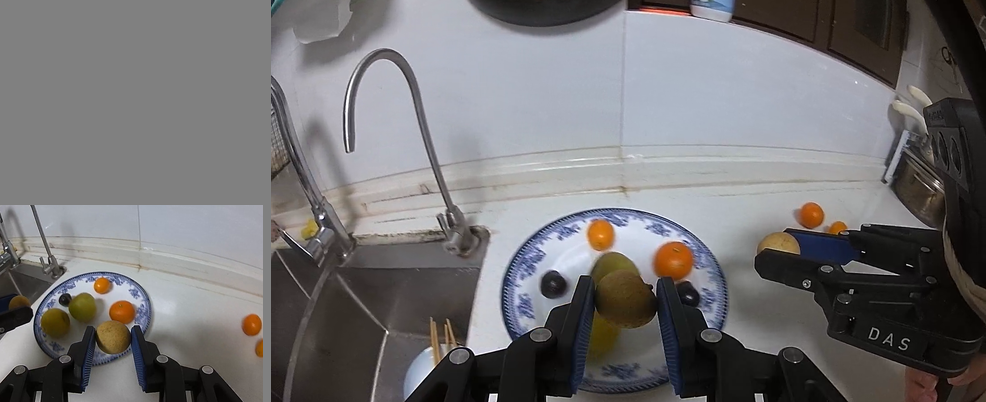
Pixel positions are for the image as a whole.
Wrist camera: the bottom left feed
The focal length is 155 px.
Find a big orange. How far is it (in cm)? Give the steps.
Pixel: (121, 312)
Edges: (110, 307), (135, 316)
Span in pixels = sqrt((135 - 110)**2 + (316 - 307)**2) = 27 px
Physical span ~ 4.3 cm
Depth = focal length * physical span / span in pixels = 155 * 4.3 / 27 = 24.7 cm
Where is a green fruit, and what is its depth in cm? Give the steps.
Pixel: (83, 307)
Edges: (71, 299), (95, 315)
Span in pixels = sqrt((95 - 71)**2 + (315 - 299)**2) = 29 px
Physical span ~ 4.7 cm
Depth = focal length * physical span / span in pixels = 155 * 4.7 / 29 = 25.1 cm
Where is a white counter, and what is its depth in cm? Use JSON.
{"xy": [198, 316], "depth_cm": 24.2}
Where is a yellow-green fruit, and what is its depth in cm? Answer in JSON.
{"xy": [55, 322], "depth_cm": 22.5}
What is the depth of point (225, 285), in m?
0.280
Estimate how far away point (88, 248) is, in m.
0.412
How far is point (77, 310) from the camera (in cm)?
24.1
